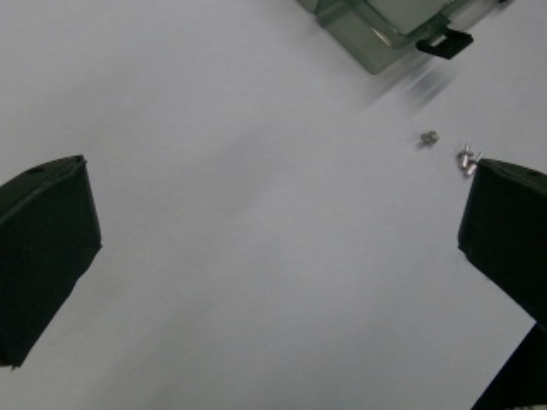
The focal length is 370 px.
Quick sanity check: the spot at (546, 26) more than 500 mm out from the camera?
No.

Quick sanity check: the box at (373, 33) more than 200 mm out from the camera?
Yes.

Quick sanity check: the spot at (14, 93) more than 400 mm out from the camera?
No.

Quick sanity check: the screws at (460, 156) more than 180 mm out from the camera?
Yes.

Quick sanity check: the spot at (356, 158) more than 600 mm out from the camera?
No.

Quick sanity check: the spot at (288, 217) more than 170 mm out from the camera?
Yes.

